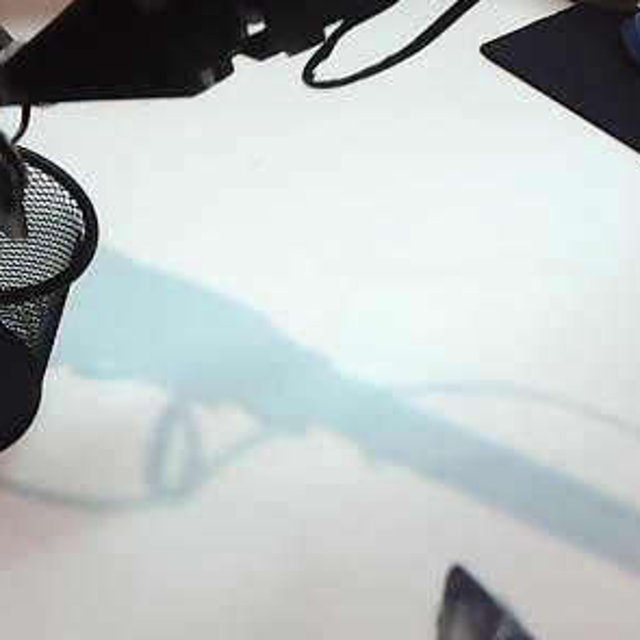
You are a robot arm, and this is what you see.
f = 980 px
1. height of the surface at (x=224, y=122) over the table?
approx. 0.0 centimeters
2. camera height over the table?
approx. 33.2 centimeters
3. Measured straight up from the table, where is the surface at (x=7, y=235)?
approx. 6.4 centimeters
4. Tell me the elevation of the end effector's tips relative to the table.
approx. 24.4 centimeters
